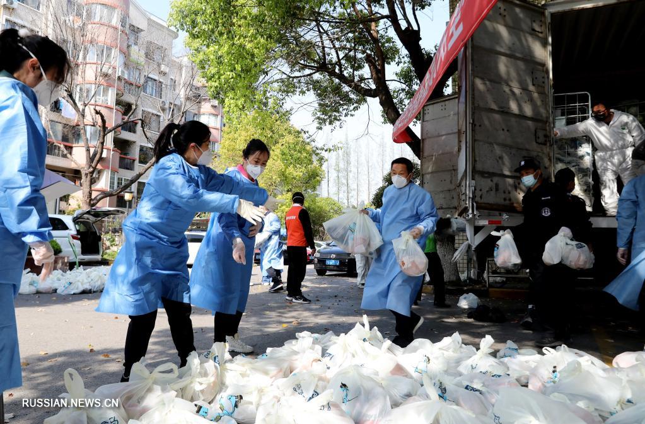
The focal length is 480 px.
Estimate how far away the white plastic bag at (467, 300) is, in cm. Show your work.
Endpoints: (457, 302), (479, 302)
Physical span ≈ 34.1 cm
Span in pixels = 479 - 457 = 22 px
Distance from the camera = focal length · physical span / span in pixels = 480 · 34.1 / 22 = 744.0 cm
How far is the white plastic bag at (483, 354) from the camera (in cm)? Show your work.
Endpoints: (457, 369), (508, 369)
Physical span ≈ 33.3 cm
Span in pixels = 508 - 457 = 51 px
Distance from the camera = focal length · physical span / span in pixels = 480 · 33.3 / 51 = 313.4 cm
